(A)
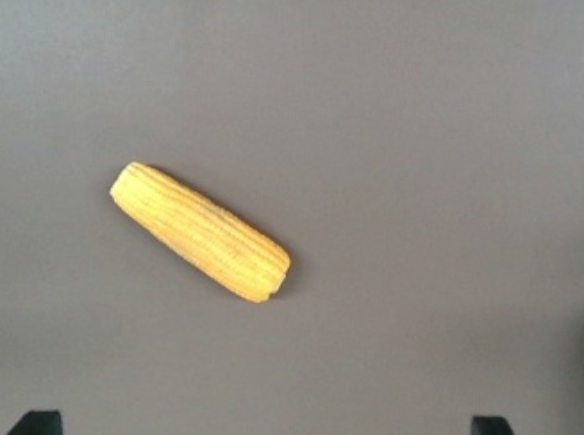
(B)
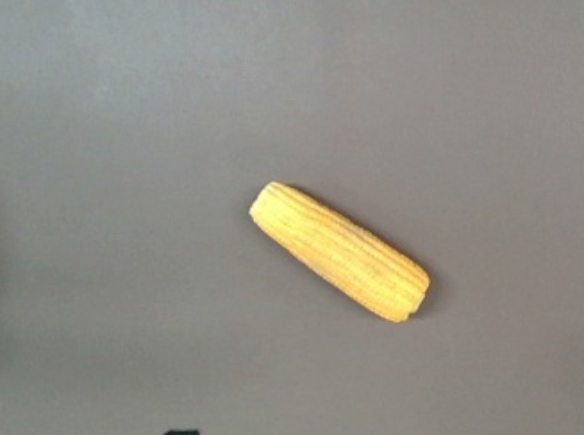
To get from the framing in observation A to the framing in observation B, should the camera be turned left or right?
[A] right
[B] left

[B]

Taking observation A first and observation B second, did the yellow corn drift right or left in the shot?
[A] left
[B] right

[B]

